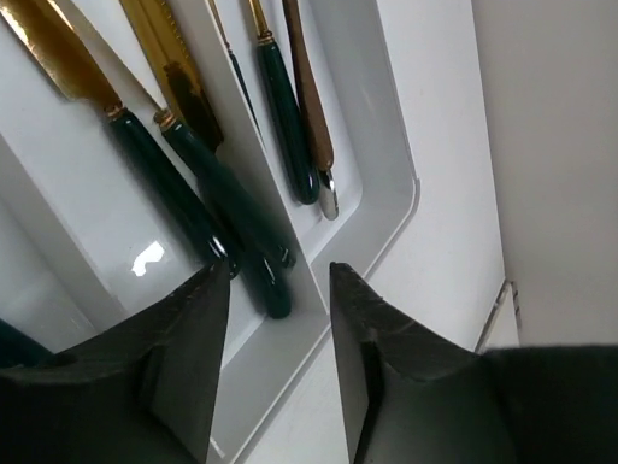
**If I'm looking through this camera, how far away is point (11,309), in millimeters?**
The depth is 142 millimeters.

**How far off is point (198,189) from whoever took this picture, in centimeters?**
Around 19.4 centimeters.

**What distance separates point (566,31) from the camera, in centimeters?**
Roughly 43.1 centimeters from the viewpoint.

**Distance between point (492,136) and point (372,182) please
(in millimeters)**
Roughly 296 millimeters.

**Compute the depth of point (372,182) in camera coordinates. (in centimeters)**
Somewhere near 29.7 centimeters.

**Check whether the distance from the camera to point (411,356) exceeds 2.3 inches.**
yes

